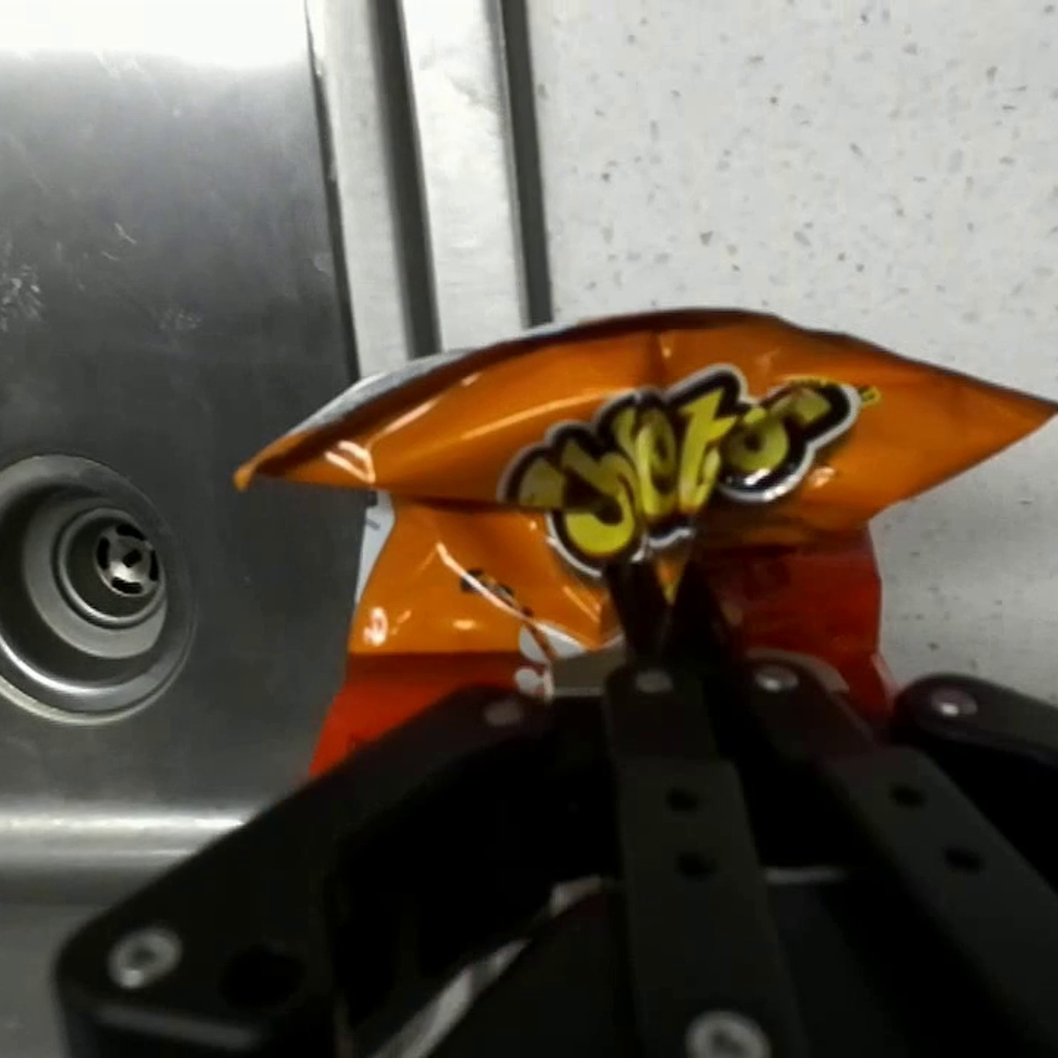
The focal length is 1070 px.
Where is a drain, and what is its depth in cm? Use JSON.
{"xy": [60, 570], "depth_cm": 48.3}
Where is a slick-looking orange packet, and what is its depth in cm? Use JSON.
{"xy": [707, 431], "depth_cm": 14.0}
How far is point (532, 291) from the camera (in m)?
0.260
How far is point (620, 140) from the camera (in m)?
0.250
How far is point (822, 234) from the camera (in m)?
0.246
